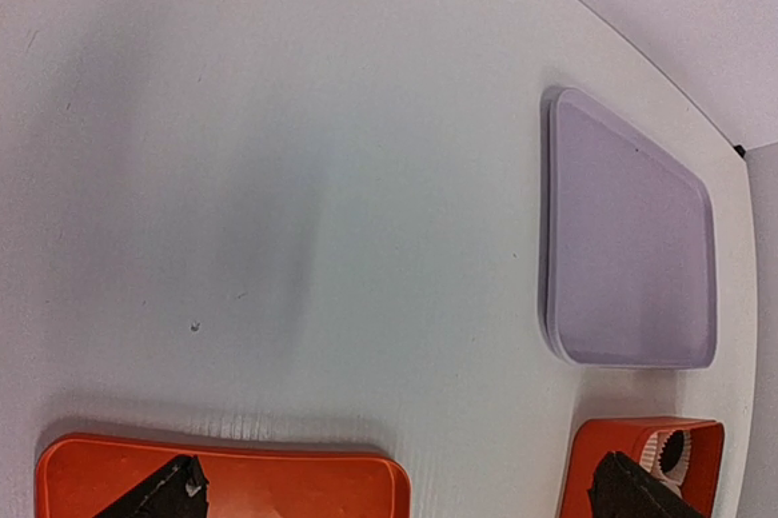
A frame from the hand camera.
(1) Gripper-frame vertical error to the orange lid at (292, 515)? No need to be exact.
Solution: It's 12 centimeters down.
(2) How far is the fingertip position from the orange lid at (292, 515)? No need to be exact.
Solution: I'd put it at 14 centimeters.
